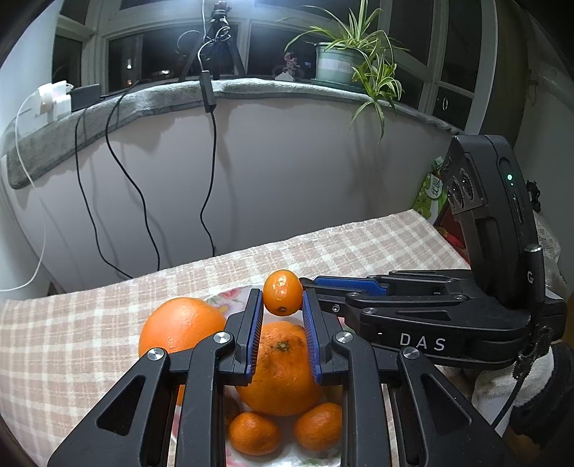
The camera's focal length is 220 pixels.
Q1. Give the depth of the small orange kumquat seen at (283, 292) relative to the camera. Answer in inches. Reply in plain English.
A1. The distance between the lens and the small orange kumquat seen at (283, 292) is 4.6 inches.

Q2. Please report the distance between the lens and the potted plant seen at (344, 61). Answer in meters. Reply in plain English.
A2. From the lens, the potted plant seen at (344, 61) is about 0.355 meters away.

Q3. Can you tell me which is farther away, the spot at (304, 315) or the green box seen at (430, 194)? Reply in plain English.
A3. Depth comparison of the spot at (304, 315) and the green box seen at (430, 194): the farther is the green box seen at (430, 194).

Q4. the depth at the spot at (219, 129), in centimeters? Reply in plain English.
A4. The spot at (219, 129) has a depth from the camera of 32.6 centimeters.

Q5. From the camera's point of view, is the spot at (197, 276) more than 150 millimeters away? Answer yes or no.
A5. yes

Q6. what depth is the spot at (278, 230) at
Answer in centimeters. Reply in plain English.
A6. The distance from the camera to the spot at (278, 230) is 54.2 centimeters.

